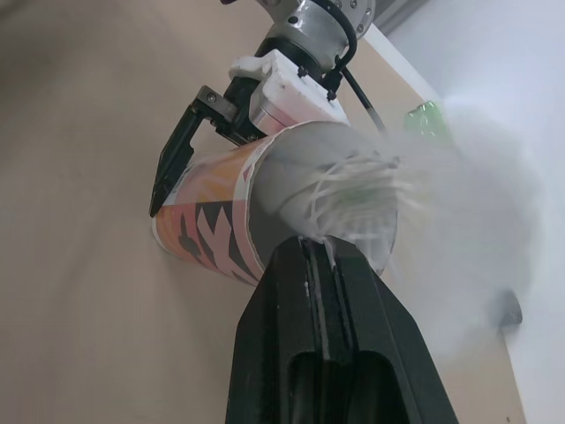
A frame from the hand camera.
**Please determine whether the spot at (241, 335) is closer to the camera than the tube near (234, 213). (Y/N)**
Y

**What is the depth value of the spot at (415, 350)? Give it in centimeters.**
about 6.0 cm

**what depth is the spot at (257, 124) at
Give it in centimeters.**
about 17.0 cm

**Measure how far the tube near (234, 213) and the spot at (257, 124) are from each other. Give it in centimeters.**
about 6.9 cm

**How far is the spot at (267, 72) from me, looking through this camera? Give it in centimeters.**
about 17.5 cm

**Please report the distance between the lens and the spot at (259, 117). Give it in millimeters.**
about 167 mm

